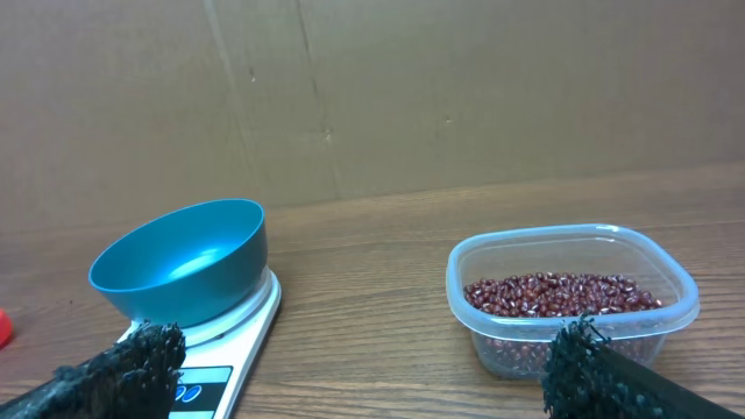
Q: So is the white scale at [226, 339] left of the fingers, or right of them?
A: Left
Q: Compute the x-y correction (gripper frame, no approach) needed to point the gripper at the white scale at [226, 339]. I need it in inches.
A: 5.3 inches to the left and 7.2 inches down
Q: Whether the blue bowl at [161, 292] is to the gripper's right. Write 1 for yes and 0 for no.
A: 0
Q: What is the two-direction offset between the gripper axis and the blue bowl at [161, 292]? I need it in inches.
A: 6.7 inches to the left and 4.7 inches down
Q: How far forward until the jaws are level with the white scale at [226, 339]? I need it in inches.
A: 7.6 inches
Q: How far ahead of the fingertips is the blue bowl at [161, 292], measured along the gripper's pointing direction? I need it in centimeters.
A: 17.8 centimeters
